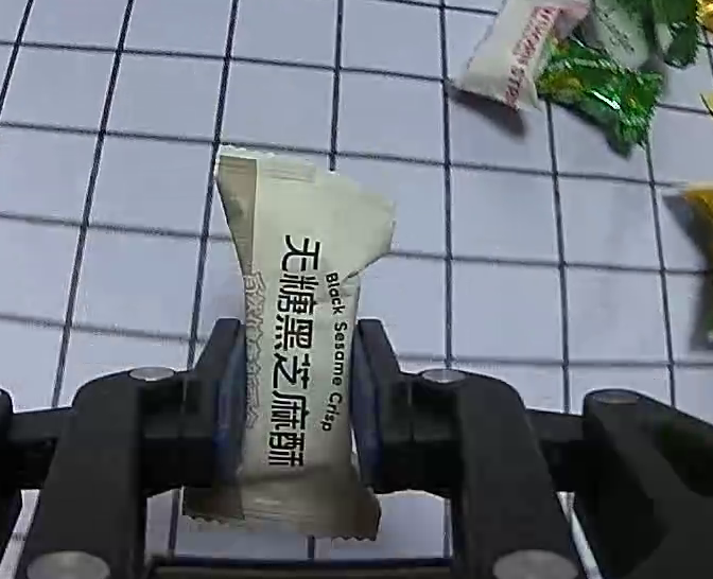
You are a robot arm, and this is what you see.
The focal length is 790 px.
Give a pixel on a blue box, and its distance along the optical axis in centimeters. No blue box in view, so I can't say.
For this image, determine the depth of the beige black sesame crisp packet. Around 14.5 cm.
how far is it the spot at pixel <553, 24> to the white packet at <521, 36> Best guess: 1.4 cm.
